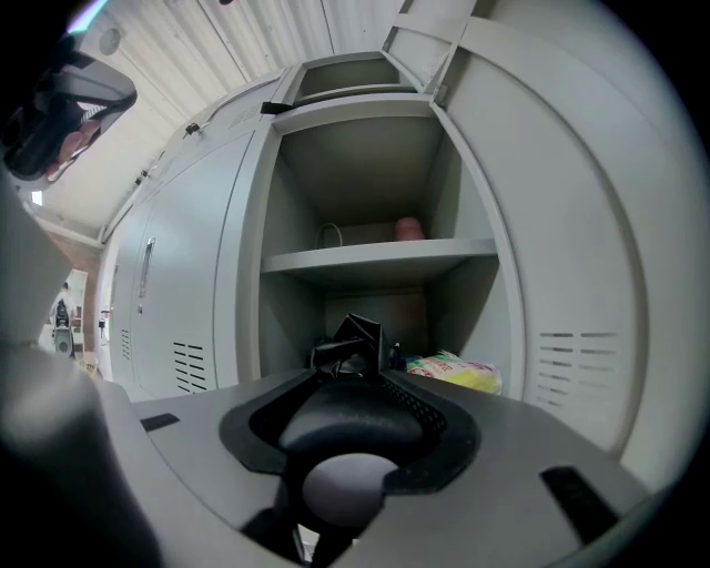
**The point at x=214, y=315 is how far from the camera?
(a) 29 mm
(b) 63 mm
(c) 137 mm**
(c) 137 mm

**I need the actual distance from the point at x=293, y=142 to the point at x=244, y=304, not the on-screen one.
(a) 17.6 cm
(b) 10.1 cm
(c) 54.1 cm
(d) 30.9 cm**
(d) 30.9 cm

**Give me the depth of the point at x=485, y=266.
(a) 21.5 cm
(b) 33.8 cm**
(a) 21.5 cm

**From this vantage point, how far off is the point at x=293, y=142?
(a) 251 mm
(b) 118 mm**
(a) 251 mm

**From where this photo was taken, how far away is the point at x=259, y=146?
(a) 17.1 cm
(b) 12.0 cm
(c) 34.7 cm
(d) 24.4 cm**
(a) 17.1 cm

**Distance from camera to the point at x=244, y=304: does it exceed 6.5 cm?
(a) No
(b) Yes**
(b) Yes

